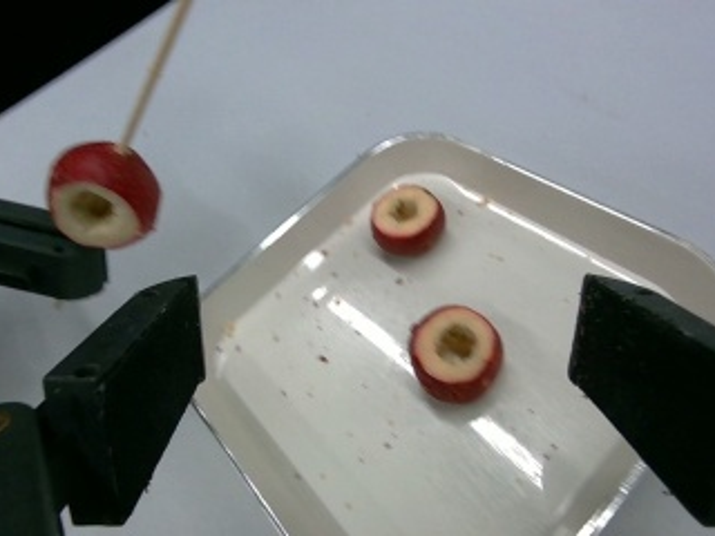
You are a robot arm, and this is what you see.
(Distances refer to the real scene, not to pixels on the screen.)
[INFO] point-to-point distance the spot at <124, 405>–the spot at <313, 115>: 0.242 m
[INFO] the spot at <568, 59> rearward offset from the spot at <416, 260>: 0.049 m
[INFO] front-most of the spot at <313, 115>, the spot at <490, 246>: the spot at <490, 246>
[INFO] more remote of the spot at <124, 405> and the spot at <642, 271>: the spot at <642, 271>
